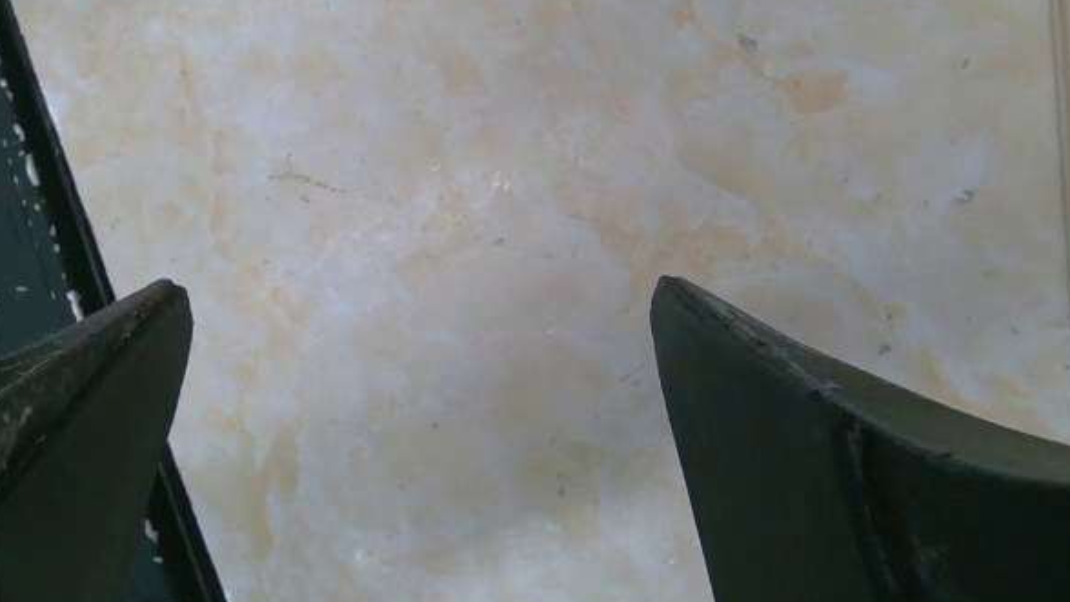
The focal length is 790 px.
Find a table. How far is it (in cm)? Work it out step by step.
Position in the image: (488, 22)
Edges: (80, 185), (1056, 185)
Apparent size = 1056 − 80 = 976 px
Physical size ≈ 35.9 cm
Distance = focal length × physical size / apparent size = 790 × 35.9 / 976 = 29.1 cm
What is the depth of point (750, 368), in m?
0.104
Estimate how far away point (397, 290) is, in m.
0.297
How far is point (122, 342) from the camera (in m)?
0.116
